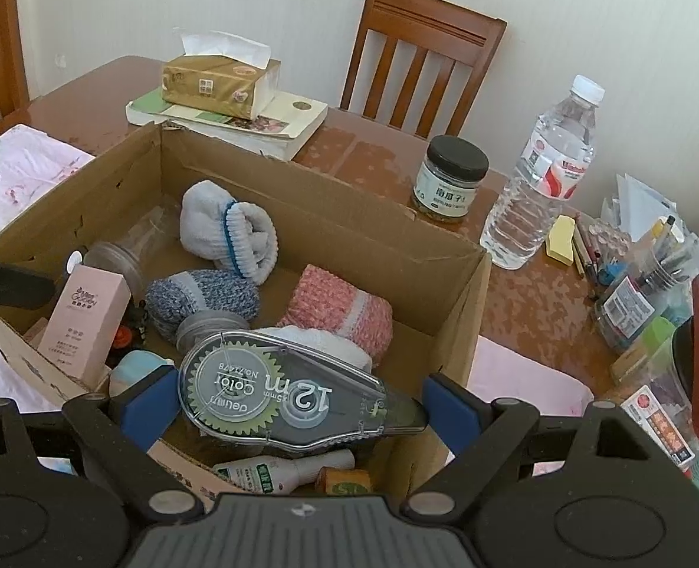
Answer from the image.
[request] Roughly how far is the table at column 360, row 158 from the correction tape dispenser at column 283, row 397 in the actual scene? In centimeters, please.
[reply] Roughly 46.6 centimeters
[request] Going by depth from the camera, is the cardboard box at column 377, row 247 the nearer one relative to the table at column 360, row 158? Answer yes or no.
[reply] Yes
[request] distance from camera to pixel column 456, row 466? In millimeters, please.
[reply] Roughly 69 millimeters
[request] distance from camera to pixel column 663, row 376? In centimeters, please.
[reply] Roughly 25.2 centimeters
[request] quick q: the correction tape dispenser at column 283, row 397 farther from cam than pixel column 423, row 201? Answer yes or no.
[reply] No
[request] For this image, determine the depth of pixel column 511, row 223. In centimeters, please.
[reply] Roughly 43.3 centimeters
